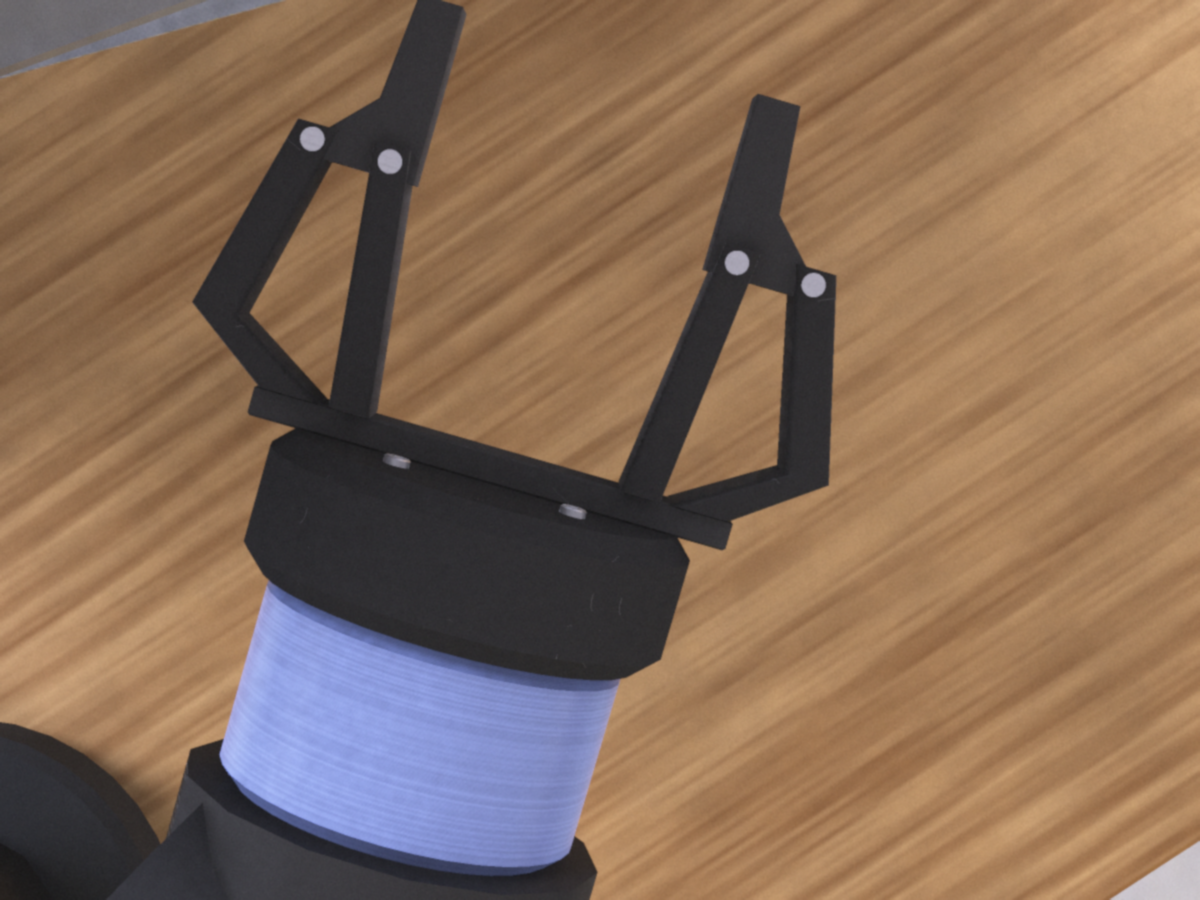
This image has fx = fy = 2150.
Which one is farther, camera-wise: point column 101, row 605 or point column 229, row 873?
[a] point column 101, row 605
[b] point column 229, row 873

[a]

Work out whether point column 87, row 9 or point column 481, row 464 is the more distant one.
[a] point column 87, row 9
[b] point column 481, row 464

[a]

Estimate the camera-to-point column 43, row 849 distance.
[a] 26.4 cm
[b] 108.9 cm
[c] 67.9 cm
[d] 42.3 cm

[c]

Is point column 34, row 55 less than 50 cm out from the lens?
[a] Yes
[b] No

[b]

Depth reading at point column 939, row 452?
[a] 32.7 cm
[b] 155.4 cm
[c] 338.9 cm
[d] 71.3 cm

[d]

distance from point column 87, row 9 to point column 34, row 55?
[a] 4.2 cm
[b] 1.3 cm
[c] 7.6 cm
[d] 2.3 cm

[d]

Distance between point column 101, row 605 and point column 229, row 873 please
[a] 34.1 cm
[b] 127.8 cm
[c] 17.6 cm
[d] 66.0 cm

[a]

